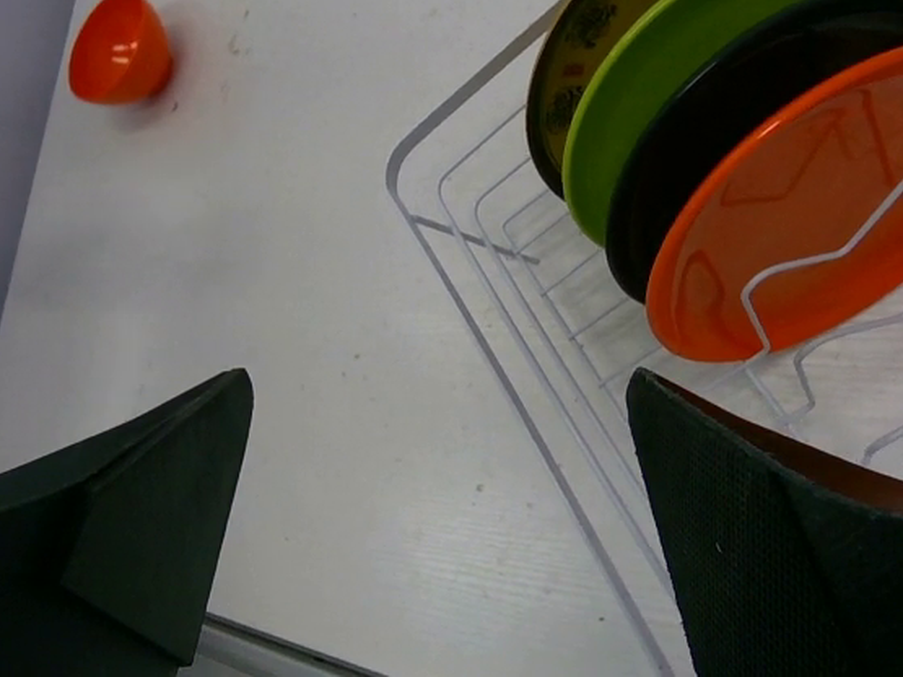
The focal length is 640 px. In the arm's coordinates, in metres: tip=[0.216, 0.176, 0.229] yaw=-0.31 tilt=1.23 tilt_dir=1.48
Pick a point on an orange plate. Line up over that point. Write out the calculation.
Orange plate: at (788, 197)
Going straight down, the gripper lands at: (658, 433)
Gap right in the image: about 0.076 m
Gap up in the image: about 0.082 m
Image right, in the arm's axes = (cos(yaw), sin(yaw)) = (cos(-0.31), sin(-0.31)) = (0.952, -0.305)
Image up, in the arm's axes = (-sin(yaw), cos(yaw)) = (0.305, 0.952)
Move = gap right * image right + gap up * image up = 0.076 * (0.952, -0.305) + 0.082 * (0.305, 0.952) = (0.097, 0.055) m
New position = tip + move = (0.216, 0.176) + (0.097, 0.055) = (0.313, 0.231) m
Length of the move = sqrt(0.097^2 + 0.055^2) = 0.112 m
Already lined up (within 0.02 m)? 0.112 >= 0.02, so no
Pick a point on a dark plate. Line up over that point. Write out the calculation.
Dark plate: at (835, 30)
Going straight down, the gripper lands at: (658, 433)
Gap right in the image: about 0.098 m
Gap up in the image: about 0.117 m
Image right, in the arm's axes = (cos(yaw), sin(yaw)) = (cos(-0.31), sin(-0.31)) = (0.952, -0.305)
Image up, in the arm's axes = (-sin(yaw), cos(yaw)) = (0.305, 0.952)
Move = gap right * image right + gap up * image up = 0.098 * (0.952, -0.305) + 0.117 * (0.305, 0.952) = (0.129, 0.081) m
New position = tip + move = (0.216, 0.176) + (0.129, 0.081) = (0.345, 0.257) m
Length of the move = sqrt(0.129^2 + 0.081^2) = 0.152 m
Already lined up (within 0.02 m)? 0.152 >= 0.02, so no
